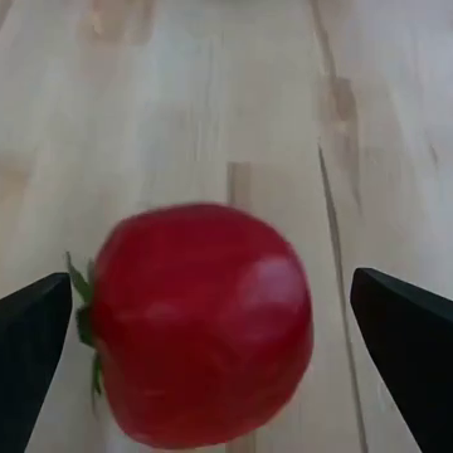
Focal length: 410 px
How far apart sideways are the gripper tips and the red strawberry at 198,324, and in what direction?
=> 0.7 centimeters to the left.
